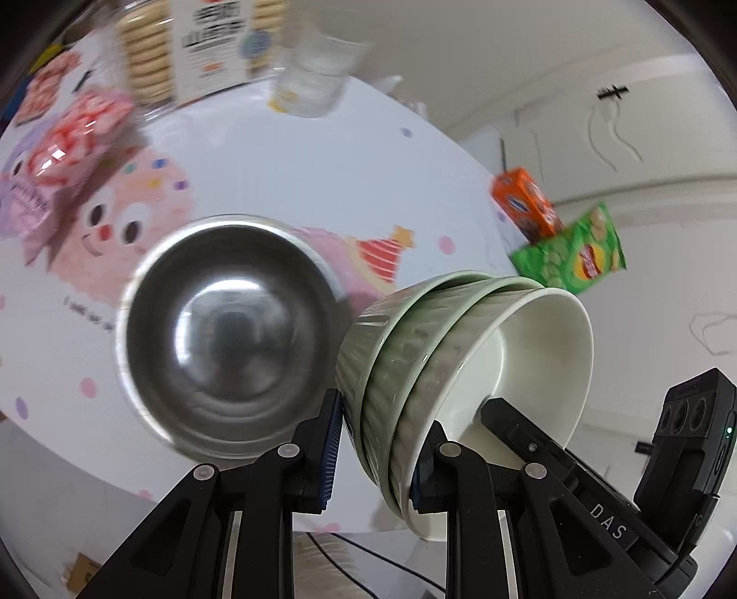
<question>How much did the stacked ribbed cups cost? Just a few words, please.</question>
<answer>Can't tell from the photo.</answer>
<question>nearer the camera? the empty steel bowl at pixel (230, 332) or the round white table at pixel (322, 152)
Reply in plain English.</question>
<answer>Should be the empty steel bowl.</answer>
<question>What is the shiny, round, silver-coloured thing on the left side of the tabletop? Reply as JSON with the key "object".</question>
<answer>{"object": "metal bowl"}</answer>
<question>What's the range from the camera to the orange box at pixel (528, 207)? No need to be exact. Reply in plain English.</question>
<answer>Somewhere near 348 mm.</answer>
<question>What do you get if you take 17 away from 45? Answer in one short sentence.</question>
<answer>Taking 17 away from 45 leaves 28.</answer>
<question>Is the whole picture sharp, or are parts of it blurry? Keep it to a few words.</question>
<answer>Parts are blurry.</answer>
